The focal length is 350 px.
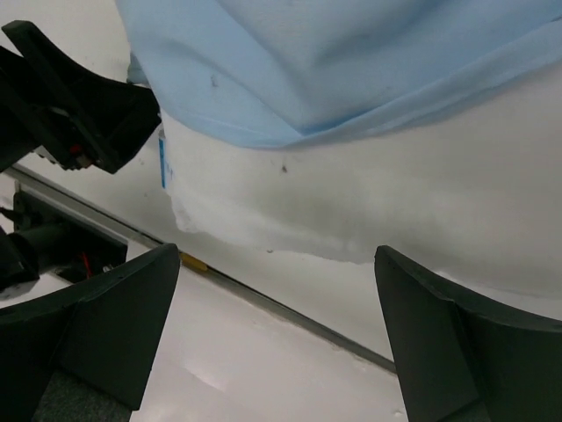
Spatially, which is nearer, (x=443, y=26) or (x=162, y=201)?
(x=443, y=26)

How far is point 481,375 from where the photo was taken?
67mm

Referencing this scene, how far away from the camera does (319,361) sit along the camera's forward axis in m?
0.376

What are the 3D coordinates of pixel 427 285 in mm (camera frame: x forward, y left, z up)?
(98, -39, -22)

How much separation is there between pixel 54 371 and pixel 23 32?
0.196m

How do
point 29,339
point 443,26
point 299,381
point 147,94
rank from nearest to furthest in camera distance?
point 29,339, point 443,26, point 147,94, point 299,381

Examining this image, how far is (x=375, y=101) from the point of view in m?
0.128

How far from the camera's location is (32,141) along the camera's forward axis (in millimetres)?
235

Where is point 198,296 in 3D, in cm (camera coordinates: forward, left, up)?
(41.4, 10.9, -10.6)

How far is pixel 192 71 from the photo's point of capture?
0.526ft

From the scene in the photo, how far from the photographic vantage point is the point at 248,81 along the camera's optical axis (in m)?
0.145

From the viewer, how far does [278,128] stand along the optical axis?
0.501ft

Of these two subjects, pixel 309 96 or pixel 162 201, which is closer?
pixel 309 96

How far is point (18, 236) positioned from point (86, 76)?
28.9 cm

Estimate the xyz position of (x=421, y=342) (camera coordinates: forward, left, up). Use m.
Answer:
(0.098, -0.038, -0.038)

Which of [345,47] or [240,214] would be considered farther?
[240,214]

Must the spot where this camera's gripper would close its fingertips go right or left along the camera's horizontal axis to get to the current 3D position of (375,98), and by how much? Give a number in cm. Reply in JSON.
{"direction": "right", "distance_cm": 3.8}

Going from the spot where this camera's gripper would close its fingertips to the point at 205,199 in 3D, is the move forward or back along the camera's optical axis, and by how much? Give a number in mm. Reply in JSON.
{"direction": "forward", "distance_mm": 54}

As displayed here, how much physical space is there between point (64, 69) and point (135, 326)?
0.598 ft

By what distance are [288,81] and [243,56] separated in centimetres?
2.2

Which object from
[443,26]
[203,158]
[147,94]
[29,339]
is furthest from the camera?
[147,94]

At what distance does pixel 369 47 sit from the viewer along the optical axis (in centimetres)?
11.8

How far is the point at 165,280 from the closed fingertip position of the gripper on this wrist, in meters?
0.046

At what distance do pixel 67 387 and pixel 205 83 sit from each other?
13.0 cm

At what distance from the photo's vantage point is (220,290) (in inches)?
15.71

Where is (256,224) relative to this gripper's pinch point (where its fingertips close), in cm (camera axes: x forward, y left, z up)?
(4.6, 1.2, 1.0)

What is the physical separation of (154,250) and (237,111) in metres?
0.072
